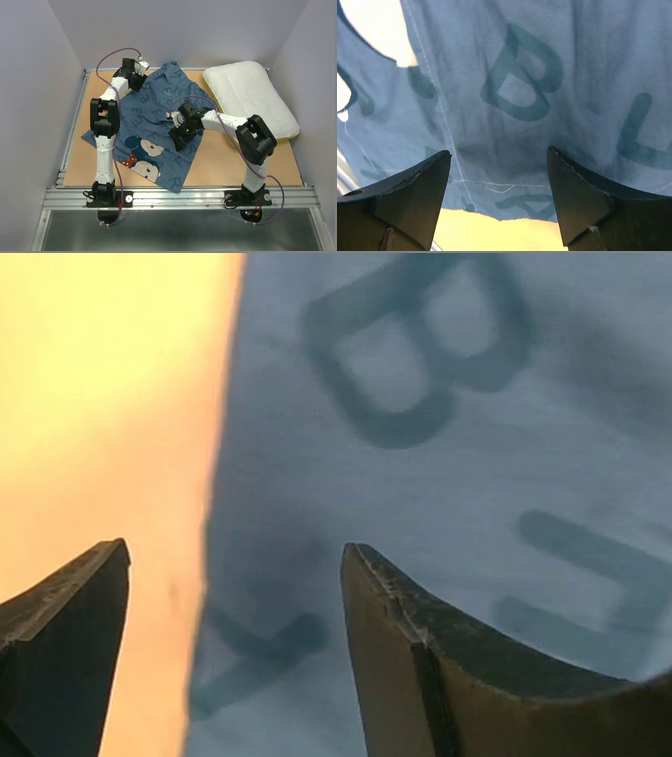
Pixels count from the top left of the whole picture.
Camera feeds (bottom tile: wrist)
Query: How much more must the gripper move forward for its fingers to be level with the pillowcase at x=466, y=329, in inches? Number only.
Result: 2.0
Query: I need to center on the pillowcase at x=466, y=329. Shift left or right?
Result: right
